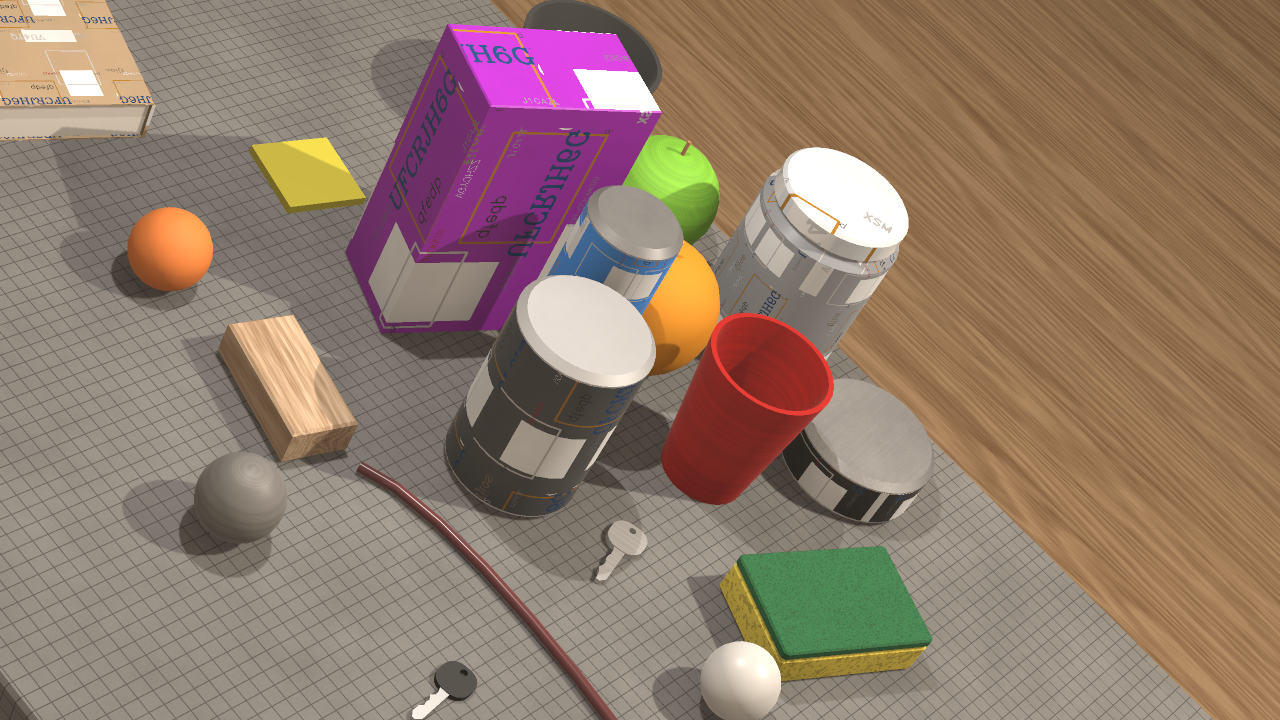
(1) Camera-to-point at column 713, row 665 range in cm? Number only.
Solution: 100.9
(2) Camera-to-can seen at column 549, row 395 range in cm? Number only.
Solution: 99.8
(3) Camera-to-box seen at column 495, row 172 range in cm? Number only.
Solution: 104.5
